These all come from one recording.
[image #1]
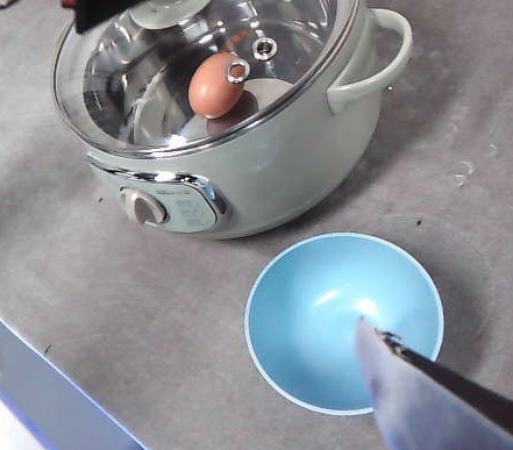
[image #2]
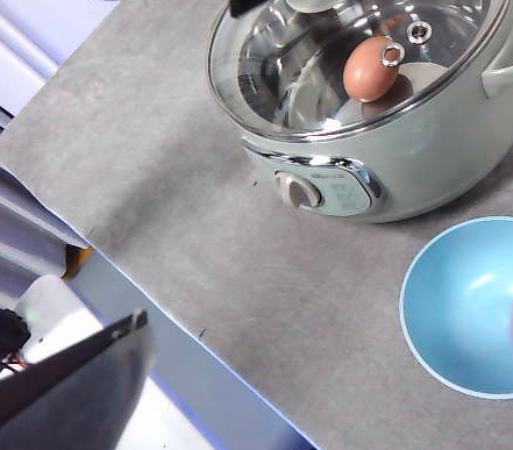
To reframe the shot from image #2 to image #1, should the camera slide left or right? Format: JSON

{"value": "right"}

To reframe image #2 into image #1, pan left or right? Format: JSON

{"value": "right"}

